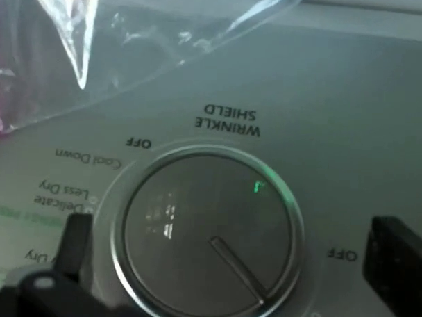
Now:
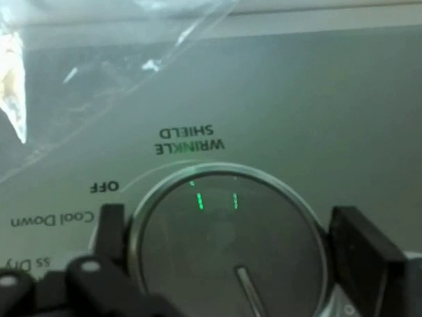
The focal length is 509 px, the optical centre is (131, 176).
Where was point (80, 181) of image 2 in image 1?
[120, 132]
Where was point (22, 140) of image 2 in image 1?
[81, 85]
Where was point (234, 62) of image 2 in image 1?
[304, 54]
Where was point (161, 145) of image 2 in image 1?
[201, 119]
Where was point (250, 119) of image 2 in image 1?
[295, 113]
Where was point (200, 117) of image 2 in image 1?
[248, 101]
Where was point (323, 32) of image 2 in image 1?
[416, 41]
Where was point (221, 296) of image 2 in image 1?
[182, 261]
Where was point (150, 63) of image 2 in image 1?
[202, 40]
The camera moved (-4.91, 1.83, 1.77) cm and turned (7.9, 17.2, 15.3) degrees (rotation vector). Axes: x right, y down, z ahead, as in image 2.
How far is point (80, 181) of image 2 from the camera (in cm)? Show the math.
Match in image 1: (120, 132)
Lens distortion: small
Without the rotation = (120, 132) rotated by (-7.9, -17.2, -15.3) degrees = (-39, 227)
Parallax in x = -39 - 80 = -119 px
Pixels from centre = -39 - 131 = -170 px
Depth = (focal length * move right - pixels from centre * move ahead) / parallax = (509 * (-4.91) - (-170) * 1.77) / (-119) = (-2499.19 - (-300.9)) / (-119) = -2198.29 / (-119) = 18.5 cm
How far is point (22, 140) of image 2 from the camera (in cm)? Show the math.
Match in image 1: (81, 85)
Lens distortion: small
Without the rotation = (81, 85) rotated by (-7.9, -17.2, -15.3) degrees = (-95, 190)
Parallax in x = -95 - 22 = -117 px
Pixels from centre = -95 - 131 = -226 px
Depth = (focal length * move right - pixels from centre * move ahead) / parallax = (509 * (-4.91) - (-226) * 1.77) / (-117) = (-2499.19 - (-400.02)) / (-117) = -2099.17 / (-117) = 17.9 cm
